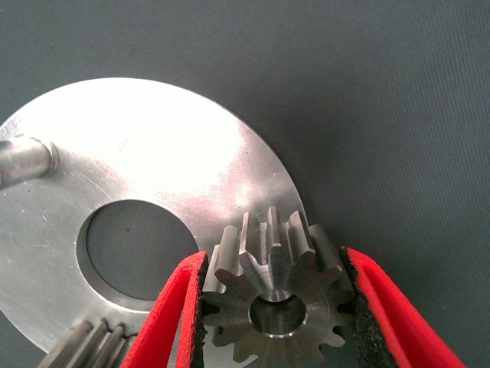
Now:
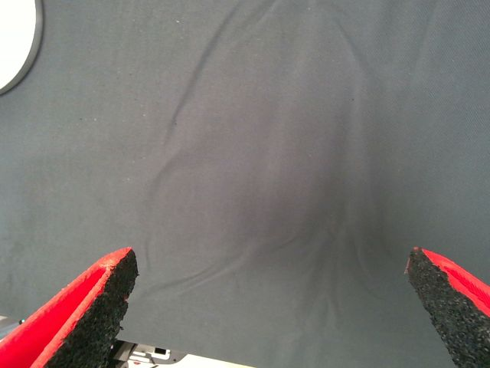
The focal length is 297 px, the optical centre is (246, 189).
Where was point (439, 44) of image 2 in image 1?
out of view
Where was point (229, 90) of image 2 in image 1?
out of view
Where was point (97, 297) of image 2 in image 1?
on the gripper
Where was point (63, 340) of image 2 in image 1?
on the gripper
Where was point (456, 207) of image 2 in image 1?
out of view
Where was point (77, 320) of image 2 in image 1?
on the gripper
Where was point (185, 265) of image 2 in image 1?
out of view
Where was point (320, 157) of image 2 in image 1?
out of view
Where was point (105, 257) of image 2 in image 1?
on the gripper
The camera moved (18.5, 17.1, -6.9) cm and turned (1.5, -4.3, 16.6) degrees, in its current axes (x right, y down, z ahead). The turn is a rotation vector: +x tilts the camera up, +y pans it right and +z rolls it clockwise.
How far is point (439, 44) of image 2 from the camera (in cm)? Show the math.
Match in image 1: out of view, so can't triangulate
Depth by eye ≈ 20.0 cm
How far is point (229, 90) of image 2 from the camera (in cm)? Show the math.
Match in image 1: out of view, so can't triangulate
Depth by eye ≈ 20.9 cm
